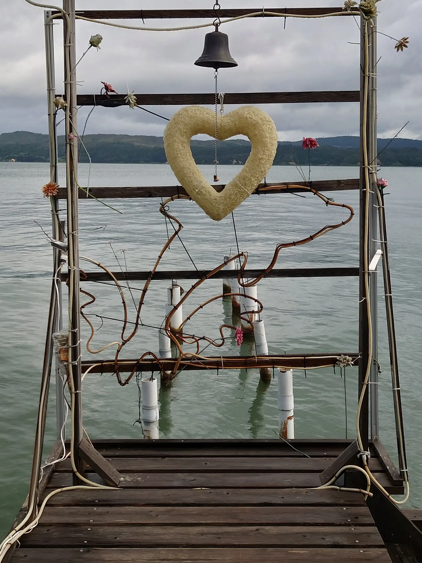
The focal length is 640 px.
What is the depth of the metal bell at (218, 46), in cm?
449.2
